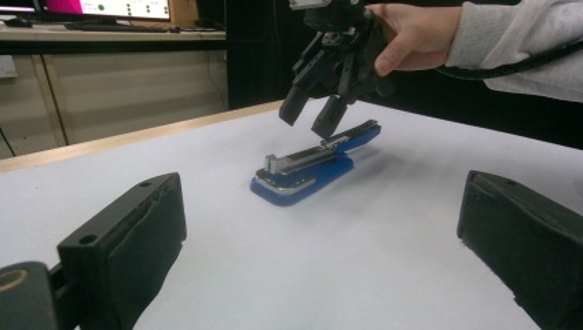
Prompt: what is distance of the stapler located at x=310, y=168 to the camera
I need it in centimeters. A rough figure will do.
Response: It's roughly 33 cm from the lens.

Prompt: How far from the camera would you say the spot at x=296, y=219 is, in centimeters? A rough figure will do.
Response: About 28 cm.

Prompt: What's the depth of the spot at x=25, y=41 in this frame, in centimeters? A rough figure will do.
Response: The spot at x=25, y=41 sits about 109 cm away.

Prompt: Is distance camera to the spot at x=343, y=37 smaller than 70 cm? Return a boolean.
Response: True

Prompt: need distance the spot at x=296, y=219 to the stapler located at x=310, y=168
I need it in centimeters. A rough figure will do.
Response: Around 7 cm, point to point.

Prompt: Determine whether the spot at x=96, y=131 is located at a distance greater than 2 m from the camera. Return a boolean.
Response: False

